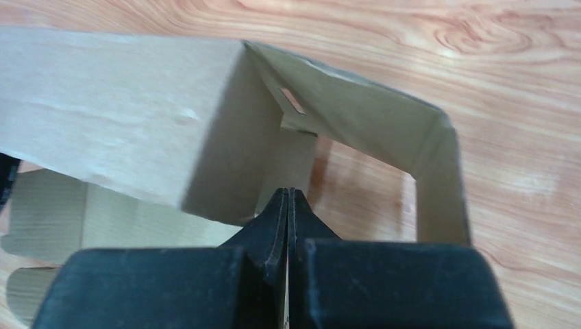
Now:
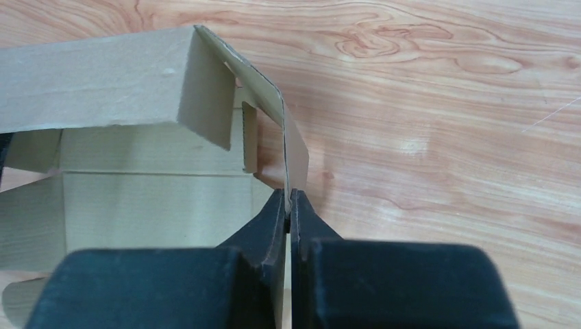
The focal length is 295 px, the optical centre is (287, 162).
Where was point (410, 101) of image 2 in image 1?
[536, 120]
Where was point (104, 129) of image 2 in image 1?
hidden
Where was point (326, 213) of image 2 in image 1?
hidden
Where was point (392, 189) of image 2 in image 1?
[492, 238]
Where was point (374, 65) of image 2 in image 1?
[488, 65]
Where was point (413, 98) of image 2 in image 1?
[542, 116]
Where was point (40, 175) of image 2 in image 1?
hidden
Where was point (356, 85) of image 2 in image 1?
[458, 91]
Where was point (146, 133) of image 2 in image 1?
hidden
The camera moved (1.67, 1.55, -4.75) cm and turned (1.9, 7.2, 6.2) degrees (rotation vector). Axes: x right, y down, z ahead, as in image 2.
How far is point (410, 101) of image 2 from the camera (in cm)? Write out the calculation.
Same point in image 1: (536, 120)
Lens distortion: small
With the camera's turn undone = (536, 120) rotated by (-1.9, -7.2, -6.2) degrees = (473, 111)
Parallax in x = 473 - 410 = 63 px
Pixels from centre = 473 - 287 = 186 px
Depth = (focal length * move right - pixels from centre * move ahead) / parallax = (295 * 1.67 - 186 * (-4.75)) / 63 = (492.65 - (-883.5)) / 63 = 1376.15 / 63 = 21.8 cm
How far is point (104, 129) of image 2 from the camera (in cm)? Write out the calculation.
Same point in image 1: hidden, so can't triangulate
Depth by eye: about 24.0 cm
